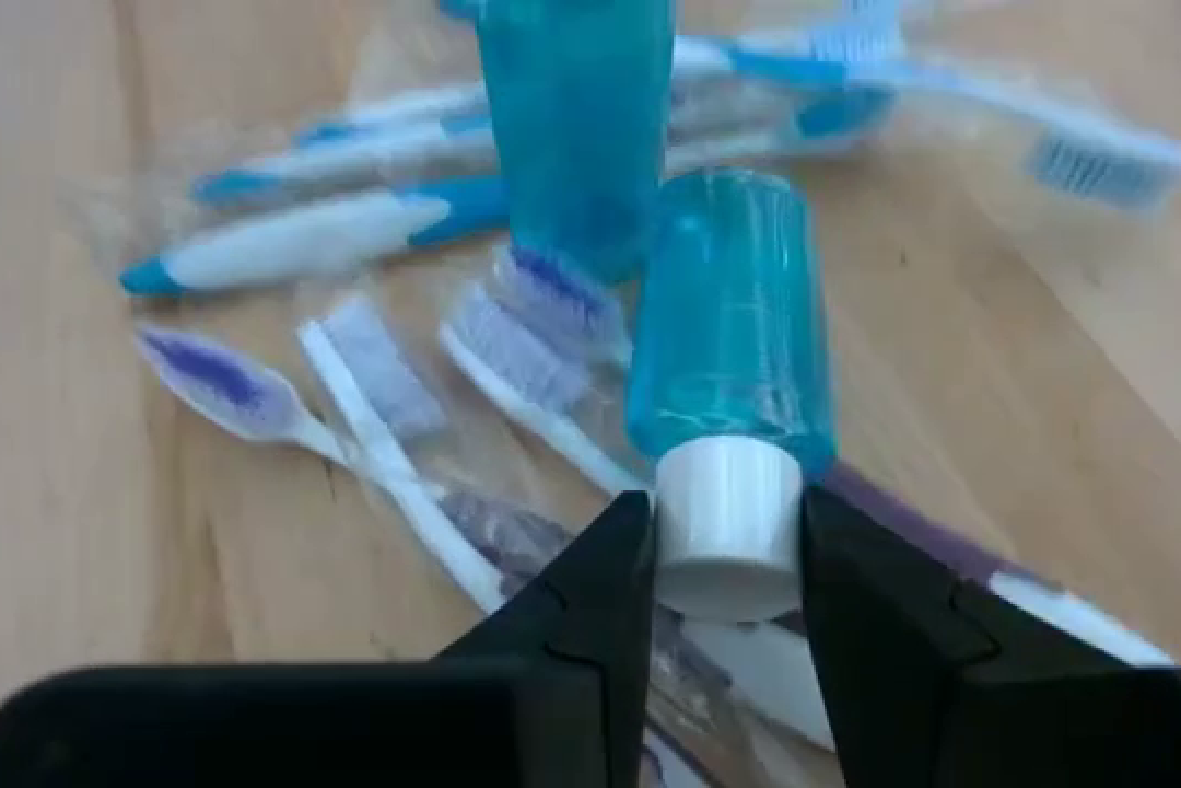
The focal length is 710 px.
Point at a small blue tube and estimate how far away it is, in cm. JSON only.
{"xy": [574, 53], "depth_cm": 11.3}
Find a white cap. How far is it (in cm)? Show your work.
Location: (729, 484)
Edges: (729, 436), (729, 620)
Apparent span = 620 - 436 = 184 px
Actual span ~ 2.7 cm
Distance = focal length * actual span / apparent span = 710 * 2.7 / 184 = 10.4 cm
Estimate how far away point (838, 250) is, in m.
0.168
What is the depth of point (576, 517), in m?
0.135
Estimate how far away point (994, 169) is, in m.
0.183
